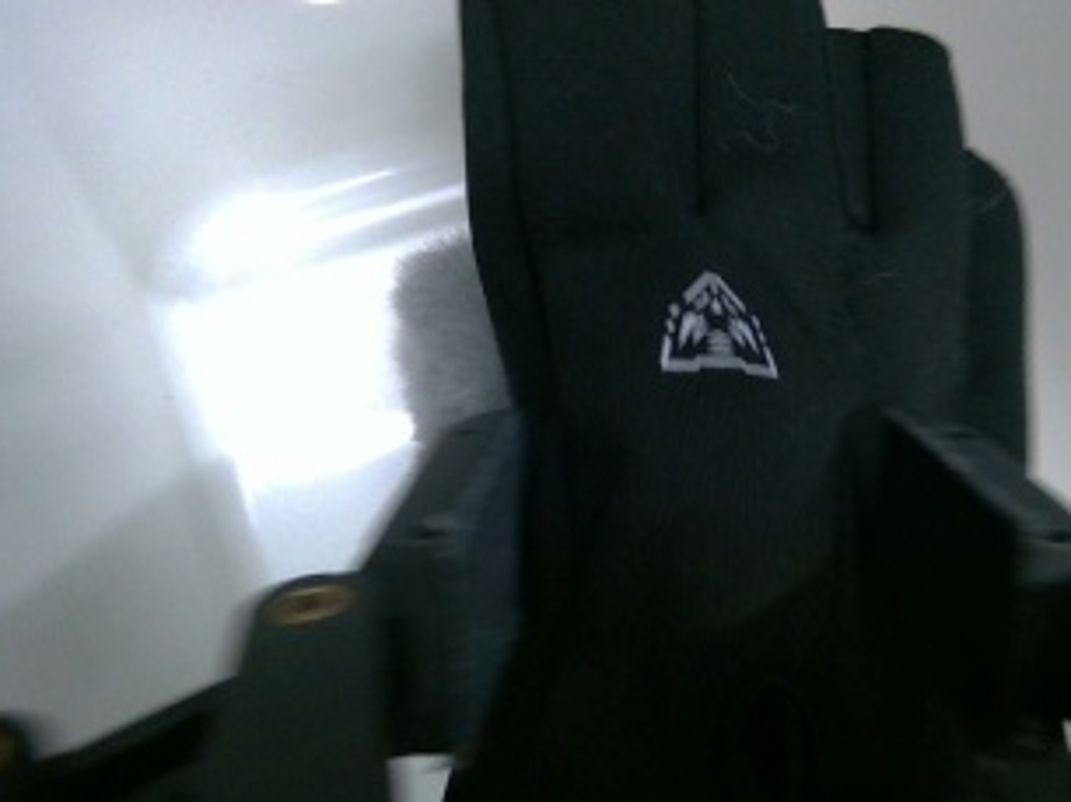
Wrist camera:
Could you estimate how far the small white triangular logo is from the camera? Answer in a sentence.
Its depth is about 11.4 cm.

Width across the small white triangular logo, please. Tell me briefly.
About 1.5 cm, judging by the image.

